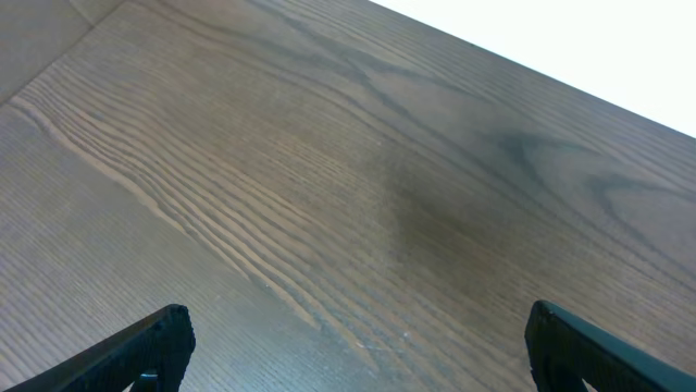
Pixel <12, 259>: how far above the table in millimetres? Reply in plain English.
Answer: Pixel <12, 259> is 0 millimetres above the table.
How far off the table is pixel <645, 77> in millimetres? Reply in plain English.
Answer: Measured up from the table, pixel <645, 77> is at 49 millimetres.
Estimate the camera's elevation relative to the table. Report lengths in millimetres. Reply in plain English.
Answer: The lens's height over the table is 321 millimetres.
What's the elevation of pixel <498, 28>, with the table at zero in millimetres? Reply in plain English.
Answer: Relative to the table, the height of pixel <498, 28> is 37 millimetres.
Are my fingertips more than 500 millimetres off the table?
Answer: no
